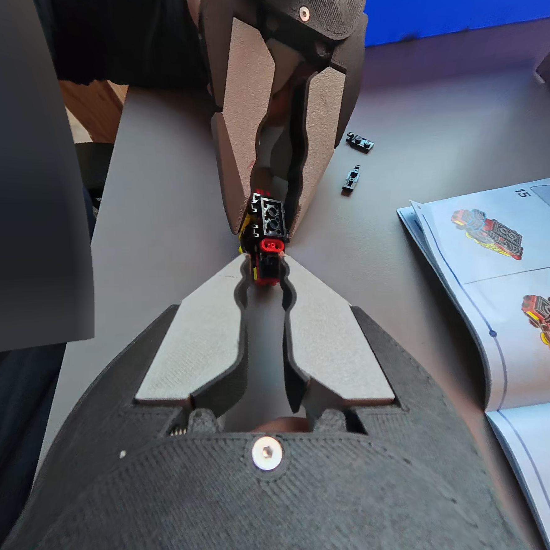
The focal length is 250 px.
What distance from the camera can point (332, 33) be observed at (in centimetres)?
14.0

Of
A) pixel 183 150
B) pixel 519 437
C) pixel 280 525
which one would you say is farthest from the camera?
pixel 183 150

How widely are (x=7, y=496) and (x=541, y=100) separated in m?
0.457

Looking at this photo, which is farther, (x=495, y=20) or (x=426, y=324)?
(x=495, y=20)

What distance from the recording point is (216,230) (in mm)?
190

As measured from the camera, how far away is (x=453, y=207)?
0.172m

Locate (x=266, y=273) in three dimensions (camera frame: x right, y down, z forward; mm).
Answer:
(-6, 0, 150)

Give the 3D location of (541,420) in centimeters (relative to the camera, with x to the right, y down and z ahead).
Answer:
(12.8, 7.1, 12.4)

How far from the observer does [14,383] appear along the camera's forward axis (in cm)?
15.0

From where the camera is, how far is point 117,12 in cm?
21.5

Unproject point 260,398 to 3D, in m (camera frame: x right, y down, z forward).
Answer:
(-0.009, 0.072, 0.143)

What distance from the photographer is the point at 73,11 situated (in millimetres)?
227

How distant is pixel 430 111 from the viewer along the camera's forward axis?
0.701ft

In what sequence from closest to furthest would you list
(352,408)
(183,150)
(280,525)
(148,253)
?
(280,525) < (352,408) < (148,253) < (183,150)

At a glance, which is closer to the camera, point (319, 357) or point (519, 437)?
point (319, 357)

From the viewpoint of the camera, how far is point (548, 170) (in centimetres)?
18.2

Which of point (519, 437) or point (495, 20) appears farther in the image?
point (495, 20)

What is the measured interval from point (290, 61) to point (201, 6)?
5.9cm

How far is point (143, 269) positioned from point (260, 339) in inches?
4.06

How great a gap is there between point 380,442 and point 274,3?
182mm

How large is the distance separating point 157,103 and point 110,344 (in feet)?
0.777

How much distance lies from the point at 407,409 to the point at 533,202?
0.601 ft

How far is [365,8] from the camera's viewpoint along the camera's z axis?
22.1 centimetres
